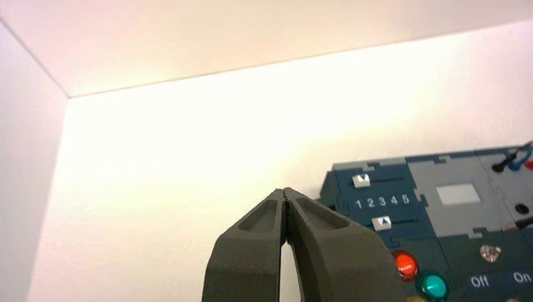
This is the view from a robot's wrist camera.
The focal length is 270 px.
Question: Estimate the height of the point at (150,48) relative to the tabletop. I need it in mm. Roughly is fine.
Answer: 90 mm

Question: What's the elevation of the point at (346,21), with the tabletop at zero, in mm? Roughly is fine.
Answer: 78 mm

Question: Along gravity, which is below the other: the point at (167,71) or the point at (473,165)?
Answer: the point at (167,71)

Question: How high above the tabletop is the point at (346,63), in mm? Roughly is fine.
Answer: 0 mm

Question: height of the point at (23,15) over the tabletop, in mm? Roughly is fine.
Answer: 183 mm

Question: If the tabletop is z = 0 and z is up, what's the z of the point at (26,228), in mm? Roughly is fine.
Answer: 27 mm

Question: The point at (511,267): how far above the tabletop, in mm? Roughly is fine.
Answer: 88 mm

